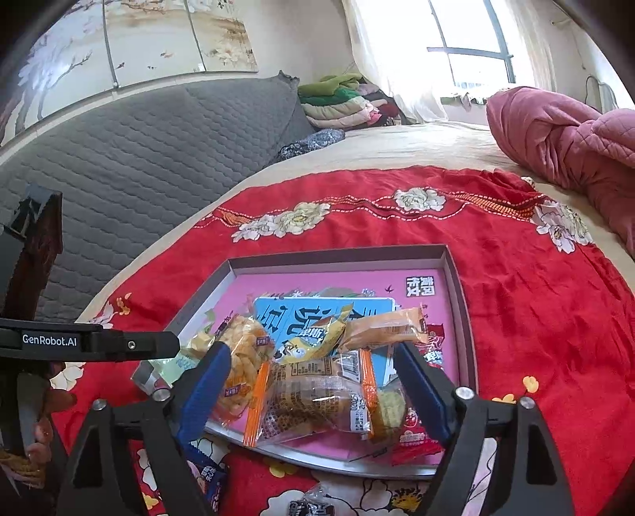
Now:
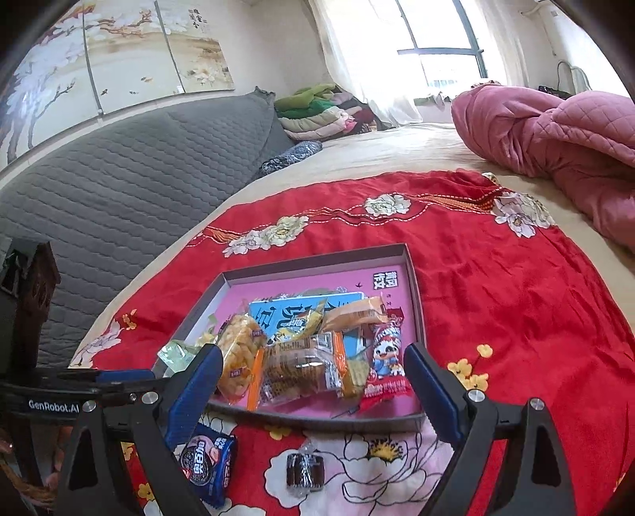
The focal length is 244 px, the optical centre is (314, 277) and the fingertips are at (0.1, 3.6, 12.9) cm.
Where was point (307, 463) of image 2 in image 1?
[316, 515]
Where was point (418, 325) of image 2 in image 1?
[461, 349]
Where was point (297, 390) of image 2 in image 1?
[310, 426]
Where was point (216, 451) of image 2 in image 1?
[203, 482]
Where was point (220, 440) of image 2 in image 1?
[208, 470]
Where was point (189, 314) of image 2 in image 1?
[186, 304]
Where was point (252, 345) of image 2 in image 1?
[255, 356]
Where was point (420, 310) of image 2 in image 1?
[467, 330]
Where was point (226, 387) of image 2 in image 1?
[219, 405]
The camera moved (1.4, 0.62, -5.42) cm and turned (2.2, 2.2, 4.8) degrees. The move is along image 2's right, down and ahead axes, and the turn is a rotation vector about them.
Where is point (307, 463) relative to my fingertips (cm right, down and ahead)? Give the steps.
Match in image 1: (316, 515)
Lens distortion: too large to triangulate
Depth by eye ≈ 13.9 cm
Right of the camera ≈ -0.5 cm
Down from the camera ≈ 13.4 cm
Offset = (right, down, depth) - fingertips = (-0.5, 13.4, 13.9) - (0.1, 3.6, 12.9) = (-0.6, 9.8, 1.0) cm
Between the fingers? no
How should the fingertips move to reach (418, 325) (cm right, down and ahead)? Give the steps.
Match in image 1: (461, 349)
Lens distortion: too large to triangulate
Depth by eye ≈ 21.6 cm
Right of the camera ≈ 9.9 cm
Down from the camera ≈ 4.5 cm
Offset = (right, down, depth) - fingertips = (9.9, 4.5, 21.6) - (0.1, 3.6, 12.9) = (9.8, 0.9, 8.7) cm
Between the fingers? no
